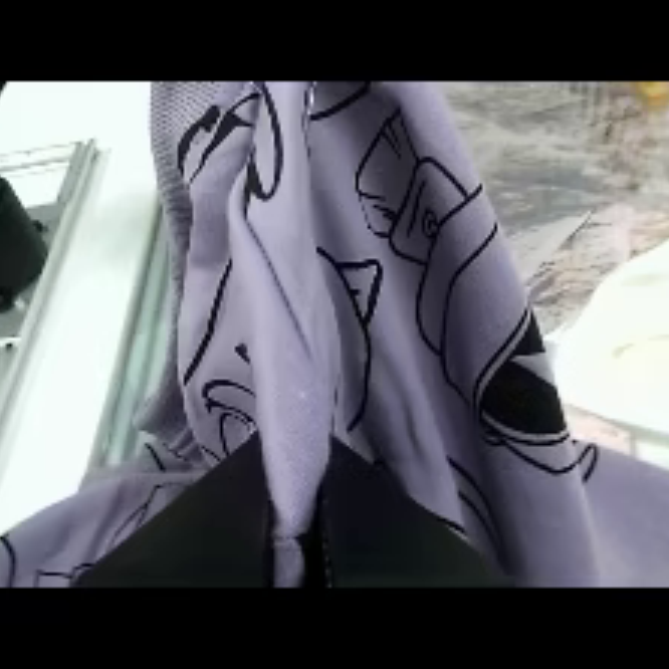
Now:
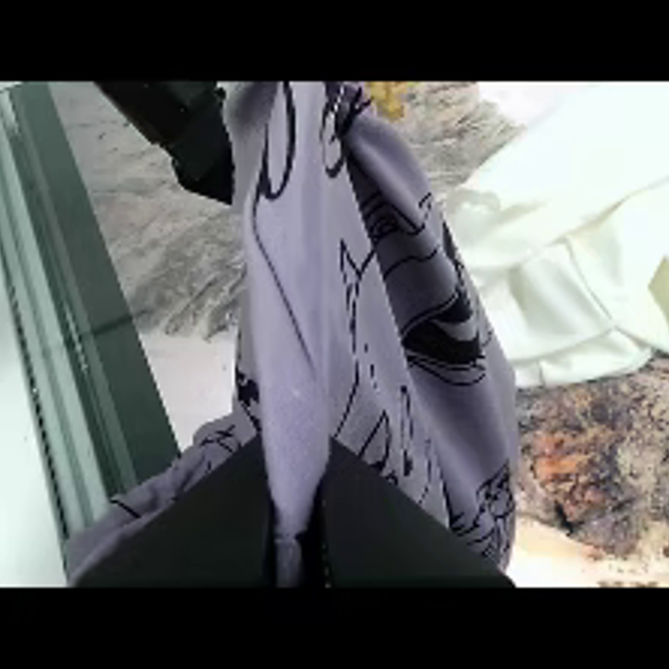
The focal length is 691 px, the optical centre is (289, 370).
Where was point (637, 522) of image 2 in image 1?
out of view
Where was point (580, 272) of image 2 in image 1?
out of view
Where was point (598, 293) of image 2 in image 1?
out of view
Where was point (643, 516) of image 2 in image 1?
out of view
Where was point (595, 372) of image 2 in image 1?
out of view
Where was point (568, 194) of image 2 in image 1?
out of view
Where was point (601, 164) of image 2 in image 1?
out of view
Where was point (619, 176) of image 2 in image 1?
out of view
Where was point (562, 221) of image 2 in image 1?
out of view
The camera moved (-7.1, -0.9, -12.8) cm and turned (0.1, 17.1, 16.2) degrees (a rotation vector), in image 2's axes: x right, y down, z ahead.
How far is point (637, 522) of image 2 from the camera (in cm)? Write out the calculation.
Match in image 1: out of view, so can't triangulate
Depth by eye ≈ 49.6 cm
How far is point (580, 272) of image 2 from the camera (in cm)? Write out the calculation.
Match in image 1: out of view, so can't triangulate
Depth by eye ≈ 54.9 cm
